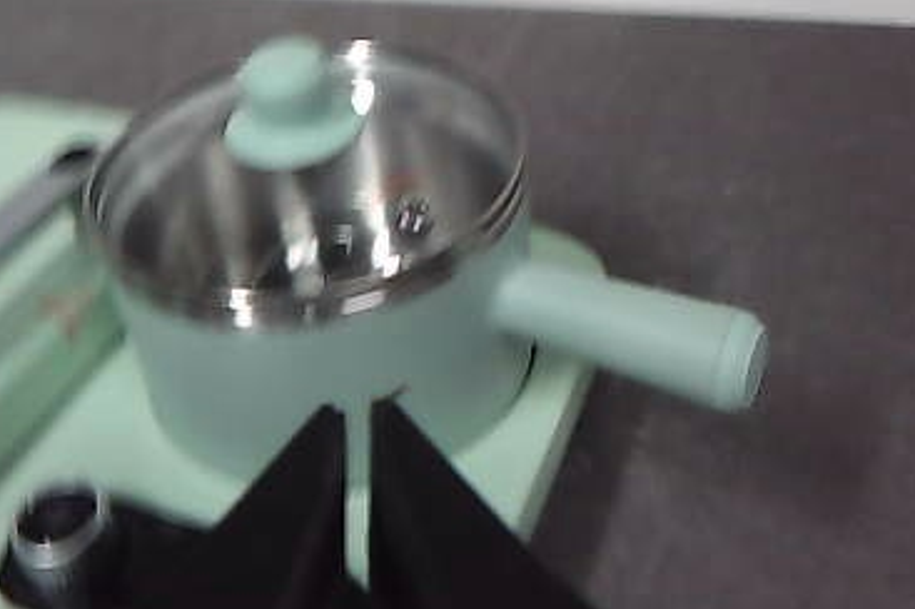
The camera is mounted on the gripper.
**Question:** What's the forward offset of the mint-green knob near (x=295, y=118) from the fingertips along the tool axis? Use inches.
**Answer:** roughly 10.2 in

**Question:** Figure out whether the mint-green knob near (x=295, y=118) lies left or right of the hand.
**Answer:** left

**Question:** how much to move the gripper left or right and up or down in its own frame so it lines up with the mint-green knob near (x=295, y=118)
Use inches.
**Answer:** left: 0.8 in, down: 1.9 in

